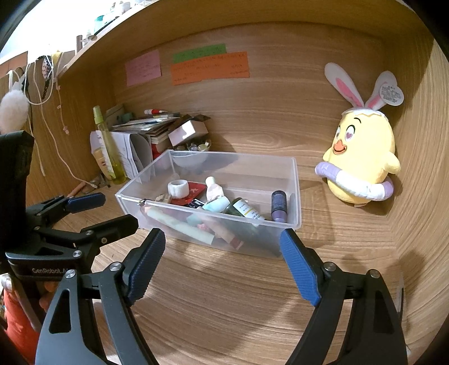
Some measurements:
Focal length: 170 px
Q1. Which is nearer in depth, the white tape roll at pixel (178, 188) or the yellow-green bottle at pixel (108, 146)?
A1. white tape roll

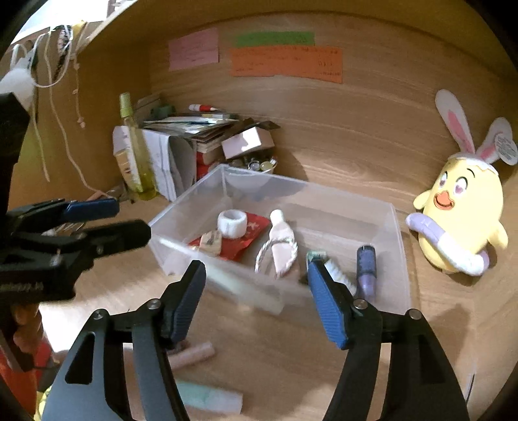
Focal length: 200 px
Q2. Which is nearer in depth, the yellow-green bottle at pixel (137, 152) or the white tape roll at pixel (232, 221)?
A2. white tape roll

